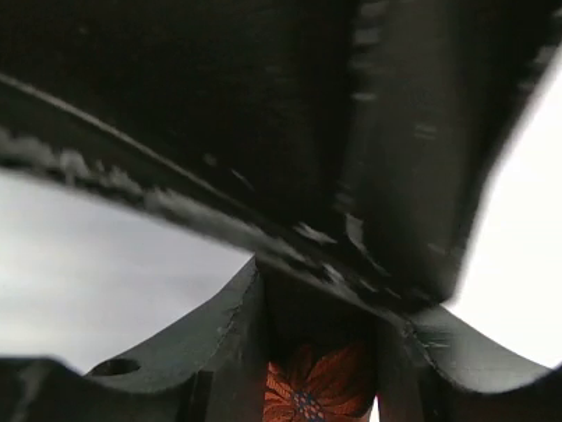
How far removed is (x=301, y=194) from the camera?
68mm

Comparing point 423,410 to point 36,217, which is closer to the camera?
point 423,410

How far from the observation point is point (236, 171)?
0.064m

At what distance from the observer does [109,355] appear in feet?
0.632

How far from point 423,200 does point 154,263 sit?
0.411 feet

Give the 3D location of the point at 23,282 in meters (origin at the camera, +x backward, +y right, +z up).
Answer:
(-0.186, -0.085, -0.024)

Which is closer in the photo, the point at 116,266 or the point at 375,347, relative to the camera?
the point at 375,347

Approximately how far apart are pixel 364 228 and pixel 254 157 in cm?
2.0

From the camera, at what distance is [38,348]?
0.631 ft

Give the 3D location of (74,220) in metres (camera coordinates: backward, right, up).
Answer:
(-0.180, -0.066, -0.003)

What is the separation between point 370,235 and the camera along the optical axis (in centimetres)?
7.6

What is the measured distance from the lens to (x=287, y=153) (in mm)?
64

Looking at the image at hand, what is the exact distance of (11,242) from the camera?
0.598 ft

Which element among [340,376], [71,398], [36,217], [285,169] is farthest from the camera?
[36,217]

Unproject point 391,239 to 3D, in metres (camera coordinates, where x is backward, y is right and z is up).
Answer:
(-0.079, 0.016, -0.004)

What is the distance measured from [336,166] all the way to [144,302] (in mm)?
136

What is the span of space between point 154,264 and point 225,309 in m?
0.086

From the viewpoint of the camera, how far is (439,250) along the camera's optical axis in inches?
3.33

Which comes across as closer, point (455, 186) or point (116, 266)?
point (455, 186)

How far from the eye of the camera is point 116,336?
0.190 metres

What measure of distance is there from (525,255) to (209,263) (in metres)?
0.108

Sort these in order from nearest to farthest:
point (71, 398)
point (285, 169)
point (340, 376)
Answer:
point (71, 398)
point (285, 169)
point (340, 376)
